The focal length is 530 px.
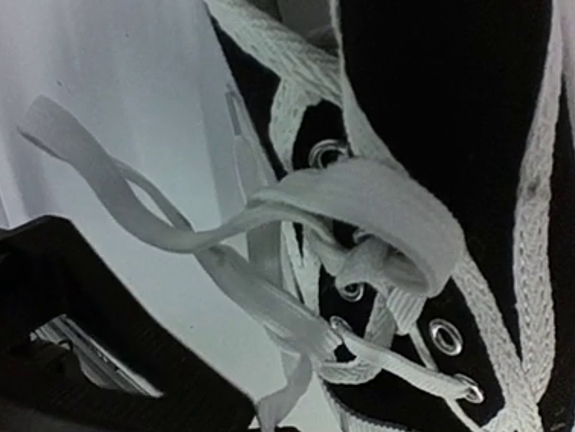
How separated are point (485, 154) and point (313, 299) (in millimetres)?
79

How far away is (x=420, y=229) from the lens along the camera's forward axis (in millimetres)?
75

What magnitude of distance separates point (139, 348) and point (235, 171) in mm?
125

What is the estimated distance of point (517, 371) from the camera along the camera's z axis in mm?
92

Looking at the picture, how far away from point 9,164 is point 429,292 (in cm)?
53.8

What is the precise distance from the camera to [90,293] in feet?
0.361

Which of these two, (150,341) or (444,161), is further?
(150,341)

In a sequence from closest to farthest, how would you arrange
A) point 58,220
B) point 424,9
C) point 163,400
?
point 424,9
point 163,400
point 58,220

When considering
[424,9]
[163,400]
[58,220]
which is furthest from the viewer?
[58,220]

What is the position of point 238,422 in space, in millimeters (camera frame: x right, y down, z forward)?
(-9, 37, 90)

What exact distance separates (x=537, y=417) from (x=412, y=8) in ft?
0.286

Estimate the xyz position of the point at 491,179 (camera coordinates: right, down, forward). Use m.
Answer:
(0.030, -0.005, 0.072)

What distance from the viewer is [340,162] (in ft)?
0.260

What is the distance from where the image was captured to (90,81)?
28.4cm

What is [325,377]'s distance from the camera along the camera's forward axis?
0.150 metres

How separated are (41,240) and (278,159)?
6.4 centimetres

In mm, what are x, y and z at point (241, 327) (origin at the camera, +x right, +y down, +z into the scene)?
(-23, 57, 266)

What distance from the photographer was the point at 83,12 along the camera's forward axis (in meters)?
0.263

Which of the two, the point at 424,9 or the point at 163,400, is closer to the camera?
the point at 424,9

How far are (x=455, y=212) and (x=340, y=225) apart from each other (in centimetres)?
2.3

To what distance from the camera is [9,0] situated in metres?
0.345

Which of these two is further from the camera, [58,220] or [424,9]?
[58,220]

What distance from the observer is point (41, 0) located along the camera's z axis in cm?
30.0
